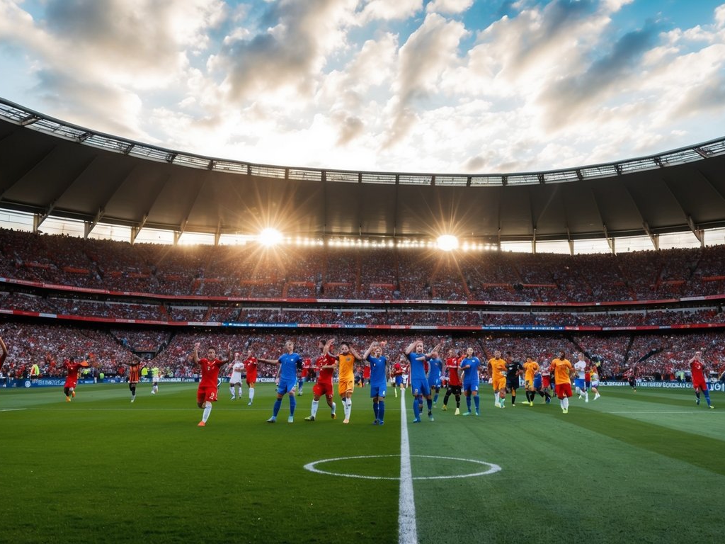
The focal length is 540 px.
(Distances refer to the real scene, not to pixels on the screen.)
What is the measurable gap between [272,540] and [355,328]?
57.2 meters

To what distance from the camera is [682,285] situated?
194ft

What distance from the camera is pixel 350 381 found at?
604 inches

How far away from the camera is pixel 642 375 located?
5162cm

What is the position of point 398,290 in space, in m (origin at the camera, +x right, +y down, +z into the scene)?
(4.23, 2.13, 64.33)

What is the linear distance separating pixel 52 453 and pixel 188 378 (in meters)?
47.8

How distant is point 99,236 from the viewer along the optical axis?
63.0 meters

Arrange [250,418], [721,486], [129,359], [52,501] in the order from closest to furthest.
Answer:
[52,501], [721,486], [250,418], [129,359]

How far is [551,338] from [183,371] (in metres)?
40.6

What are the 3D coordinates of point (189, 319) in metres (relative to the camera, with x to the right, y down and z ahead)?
(-19.38, 5.27, 60.75)

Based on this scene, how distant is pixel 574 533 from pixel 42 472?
695 cm

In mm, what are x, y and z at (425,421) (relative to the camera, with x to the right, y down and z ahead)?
(1897, 4464, 16288)

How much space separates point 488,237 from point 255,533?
67.5 meters

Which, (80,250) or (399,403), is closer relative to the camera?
(399,403)

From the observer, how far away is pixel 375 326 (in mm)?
60974

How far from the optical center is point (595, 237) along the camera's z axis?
219 feet

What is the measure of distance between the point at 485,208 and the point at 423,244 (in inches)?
455

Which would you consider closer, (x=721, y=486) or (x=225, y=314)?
(x=721, y=486)

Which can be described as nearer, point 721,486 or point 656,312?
point 721,486

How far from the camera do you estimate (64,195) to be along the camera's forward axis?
54119 mm

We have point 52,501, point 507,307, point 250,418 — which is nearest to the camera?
point 52,501

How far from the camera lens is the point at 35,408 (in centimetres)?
2051

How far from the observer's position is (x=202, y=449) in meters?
9.94
